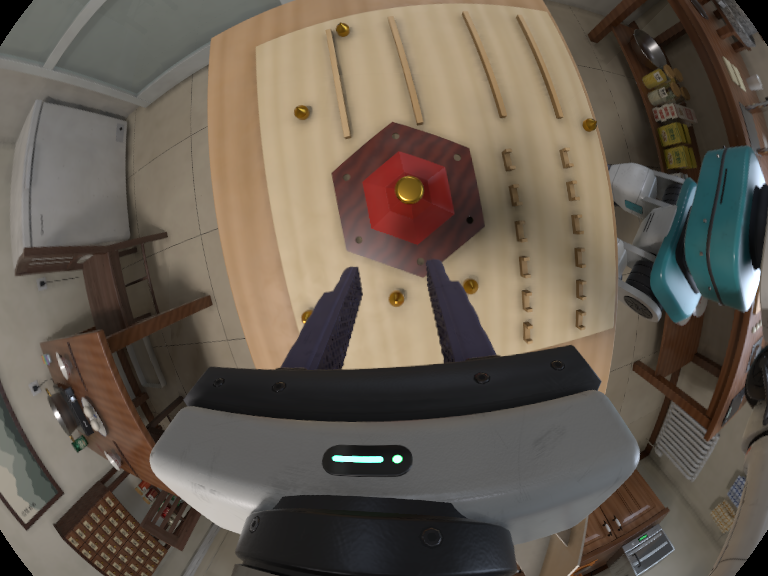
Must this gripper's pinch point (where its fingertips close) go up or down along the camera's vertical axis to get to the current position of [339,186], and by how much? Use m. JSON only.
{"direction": "up", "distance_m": 0.114}

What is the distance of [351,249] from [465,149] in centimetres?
18.5

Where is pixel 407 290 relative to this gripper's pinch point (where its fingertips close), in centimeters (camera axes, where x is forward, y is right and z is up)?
(13.1, 2.2, -1.1)

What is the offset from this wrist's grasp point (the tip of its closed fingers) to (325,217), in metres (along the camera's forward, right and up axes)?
(0.119, -0.080, 0.080)

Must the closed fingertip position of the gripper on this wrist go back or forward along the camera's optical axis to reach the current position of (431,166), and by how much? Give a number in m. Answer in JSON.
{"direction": "forward", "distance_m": 0.086}

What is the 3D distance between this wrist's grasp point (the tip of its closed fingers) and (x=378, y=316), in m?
0.15

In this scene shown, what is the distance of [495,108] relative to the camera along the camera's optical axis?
280 mm

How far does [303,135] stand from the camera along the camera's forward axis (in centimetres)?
30.6

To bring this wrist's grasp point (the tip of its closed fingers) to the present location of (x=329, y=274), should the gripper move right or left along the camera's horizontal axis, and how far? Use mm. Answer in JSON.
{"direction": "left", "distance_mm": 76}

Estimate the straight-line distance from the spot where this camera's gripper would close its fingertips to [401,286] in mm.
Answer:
131

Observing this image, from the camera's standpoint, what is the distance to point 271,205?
328 mm

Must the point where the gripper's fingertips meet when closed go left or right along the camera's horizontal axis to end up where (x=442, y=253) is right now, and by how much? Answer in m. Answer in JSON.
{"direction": "right", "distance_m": 0.062}

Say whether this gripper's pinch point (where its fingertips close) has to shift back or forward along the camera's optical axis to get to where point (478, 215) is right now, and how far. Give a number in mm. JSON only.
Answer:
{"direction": "forward", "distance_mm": 97}

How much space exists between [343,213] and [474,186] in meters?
0.16

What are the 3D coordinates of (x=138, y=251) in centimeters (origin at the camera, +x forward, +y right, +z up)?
(128.3, -162.3, 24.1)

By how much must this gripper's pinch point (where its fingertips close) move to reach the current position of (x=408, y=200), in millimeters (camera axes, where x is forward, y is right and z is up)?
(41, 16, 75)

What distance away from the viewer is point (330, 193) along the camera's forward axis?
32.0cm

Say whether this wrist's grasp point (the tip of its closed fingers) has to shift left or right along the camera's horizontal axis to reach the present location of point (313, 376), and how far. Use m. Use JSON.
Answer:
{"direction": "left", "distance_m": 0.029}

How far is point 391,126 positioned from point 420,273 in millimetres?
184

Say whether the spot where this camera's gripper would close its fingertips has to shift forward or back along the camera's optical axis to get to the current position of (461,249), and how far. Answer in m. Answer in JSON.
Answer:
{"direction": "forward", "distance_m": 0.115}
